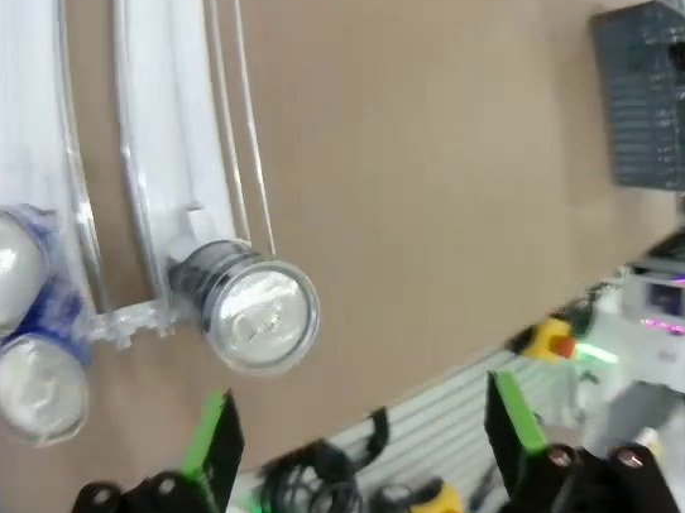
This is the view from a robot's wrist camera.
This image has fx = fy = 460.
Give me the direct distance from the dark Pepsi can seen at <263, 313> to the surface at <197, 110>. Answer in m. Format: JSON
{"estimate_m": 0.187}

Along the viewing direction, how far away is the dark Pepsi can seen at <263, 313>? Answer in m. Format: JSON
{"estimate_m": 0.209}

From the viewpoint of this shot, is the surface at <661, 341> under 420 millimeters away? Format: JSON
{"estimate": false}

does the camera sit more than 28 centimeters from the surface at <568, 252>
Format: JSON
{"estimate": true}

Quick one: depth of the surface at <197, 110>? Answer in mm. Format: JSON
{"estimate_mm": 317}

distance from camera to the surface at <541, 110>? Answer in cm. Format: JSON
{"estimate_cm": 52.5}

